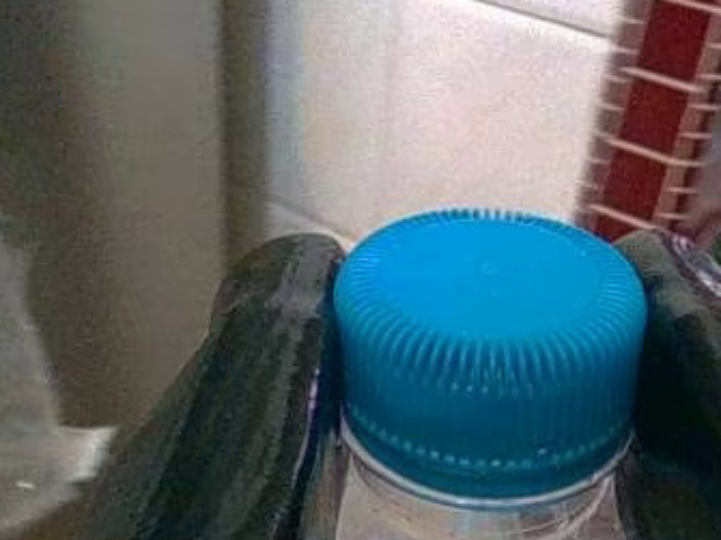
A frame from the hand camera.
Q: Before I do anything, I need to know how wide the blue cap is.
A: about 2.6 cm
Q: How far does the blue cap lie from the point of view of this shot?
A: about 7.5 cm
